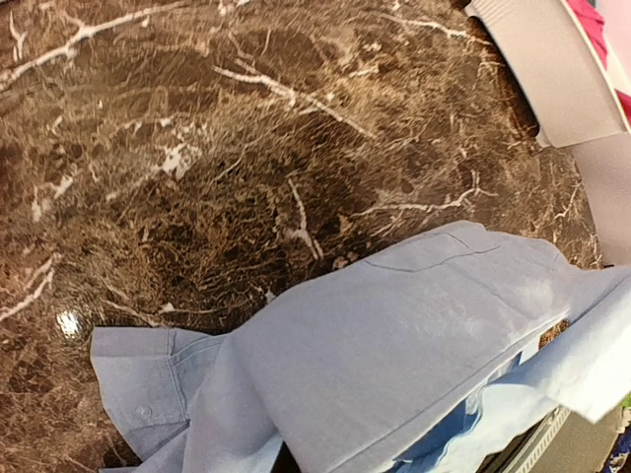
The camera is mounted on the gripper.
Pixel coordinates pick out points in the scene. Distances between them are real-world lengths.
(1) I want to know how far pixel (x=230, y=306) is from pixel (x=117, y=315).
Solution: 8.5 cm or so.
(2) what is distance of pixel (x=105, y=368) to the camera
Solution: Looks like 20.3 cm.
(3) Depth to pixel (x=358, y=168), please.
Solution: Pixel (x=358, y=168) sits about 30.8 cm away.
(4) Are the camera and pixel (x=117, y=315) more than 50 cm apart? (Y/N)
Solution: N
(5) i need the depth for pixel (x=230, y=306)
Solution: About 24.7 cm from the camera.
